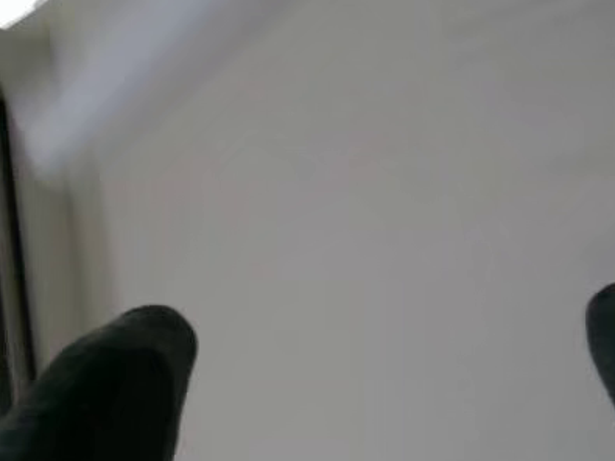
the spot at pixel column 115, row 337 range from camera (mm) = 82
the spot at pixel column 105, row 366 depth (mm) = 76
sensor-to-spot at pixel column 59, row 373 distance (mm) = 75
measured distance the spot at pixel column 105, row 366 to the spot at pixel column 72, row 355 (mm) = 6
Euclidean the spot at pixel column 115, row 337–the spot at pixel column 59, row 373 (mm) = 9
the spot at pixel column 81, row 374 camera range (mm) = 74
depth to the spot at pixel column 72, row 355 (mm) = 79
